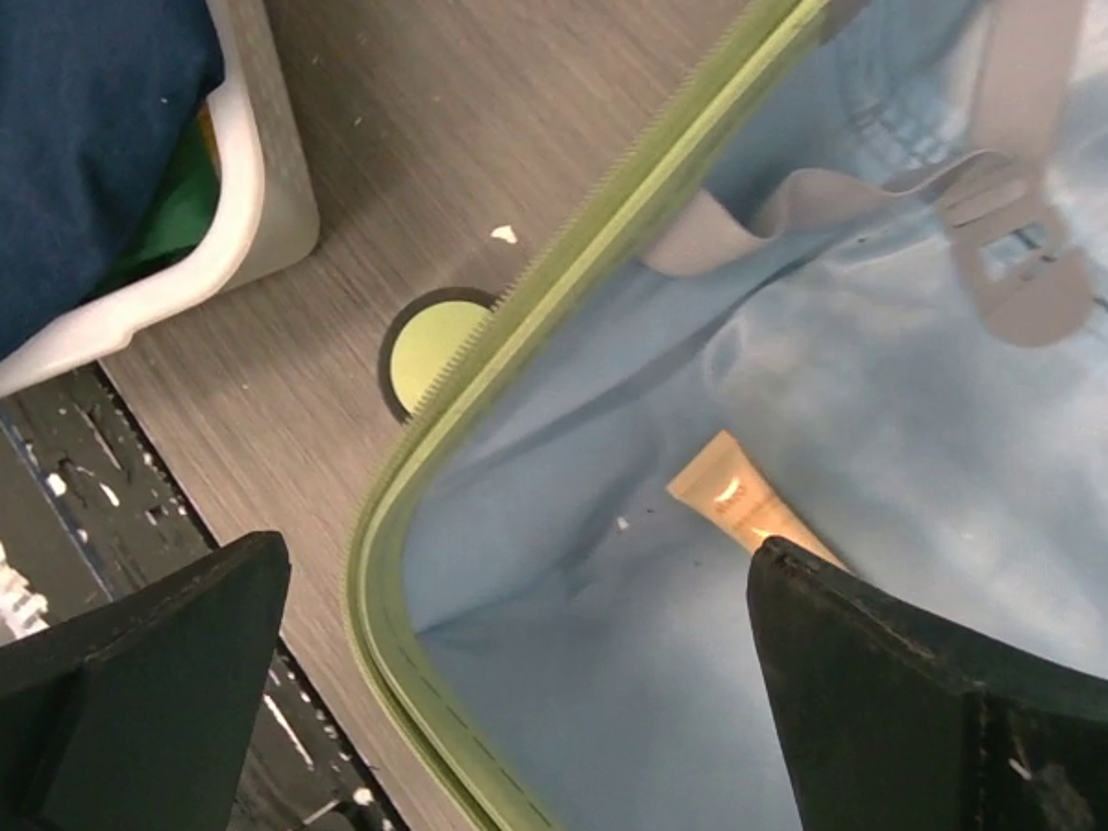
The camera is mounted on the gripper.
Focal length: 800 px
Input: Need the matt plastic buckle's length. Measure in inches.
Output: 2.5 inches
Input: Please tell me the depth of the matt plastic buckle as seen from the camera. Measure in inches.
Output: 9.8 inches
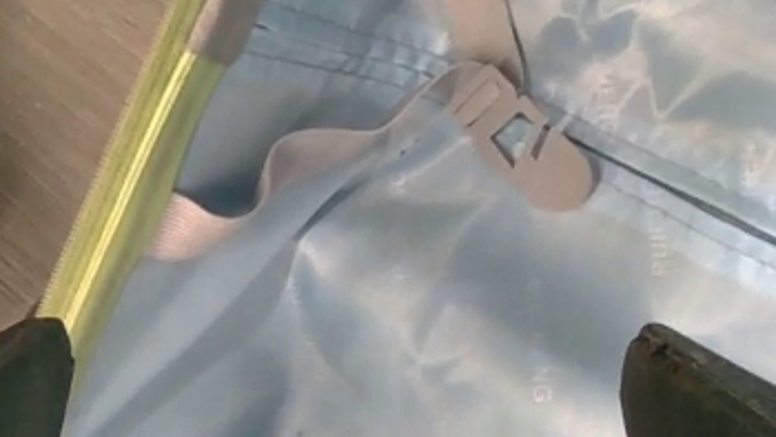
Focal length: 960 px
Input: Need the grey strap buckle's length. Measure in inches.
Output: 2.3 inches
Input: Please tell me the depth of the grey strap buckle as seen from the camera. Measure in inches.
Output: 13.3 inches
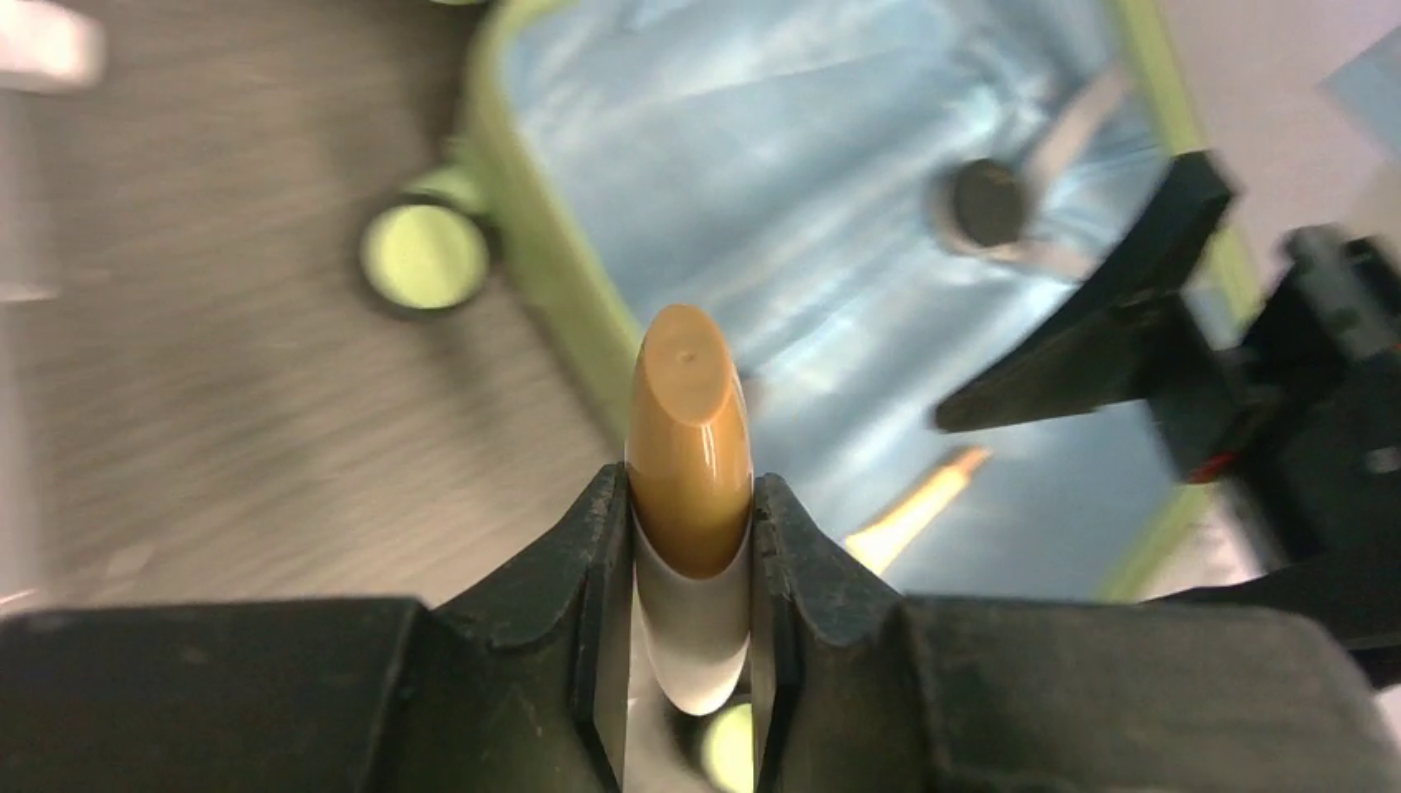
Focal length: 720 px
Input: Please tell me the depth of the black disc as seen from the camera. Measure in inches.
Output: 19.3 inches
